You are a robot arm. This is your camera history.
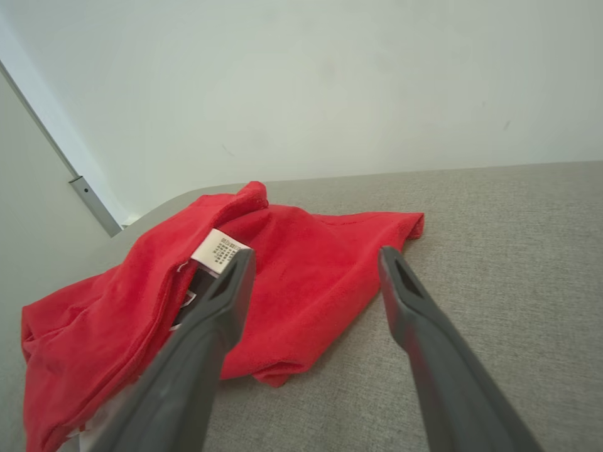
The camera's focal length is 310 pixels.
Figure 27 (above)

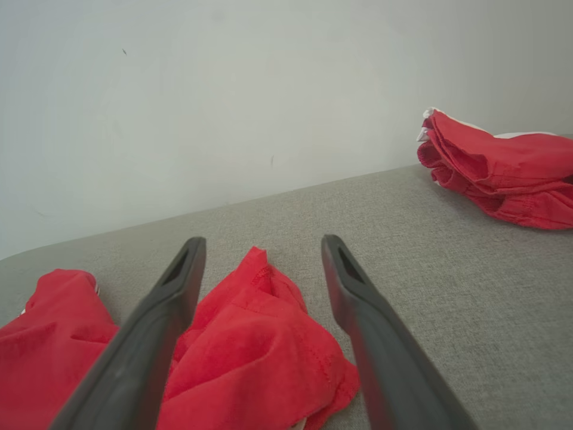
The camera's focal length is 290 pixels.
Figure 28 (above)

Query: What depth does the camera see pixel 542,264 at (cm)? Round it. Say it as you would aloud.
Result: nineteen centimetres
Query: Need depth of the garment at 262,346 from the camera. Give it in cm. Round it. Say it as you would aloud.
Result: fifteen centimetres
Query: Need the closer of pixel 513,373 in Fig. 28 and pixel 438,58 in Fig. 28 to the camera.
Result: pixel 513,373 in Fig. 28
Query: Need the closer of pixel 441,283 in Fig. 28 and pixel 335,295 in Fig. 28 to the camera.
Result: pixel 335,295 in Fig. 28
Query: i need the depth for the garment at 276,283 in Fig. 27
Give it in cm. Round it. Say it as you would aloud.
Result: twenty-one centimetres
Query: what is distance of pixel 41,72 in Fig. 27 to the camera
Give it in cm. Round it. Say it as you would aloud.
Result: eighty-six centimetres
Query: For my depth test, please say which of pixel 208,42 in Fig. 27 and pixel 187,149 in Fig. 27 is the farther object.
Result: pixel 187,149 in Fig. 27
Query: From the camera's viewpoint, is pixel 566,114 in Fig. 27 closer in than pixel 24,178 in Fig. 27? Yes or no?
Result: yes
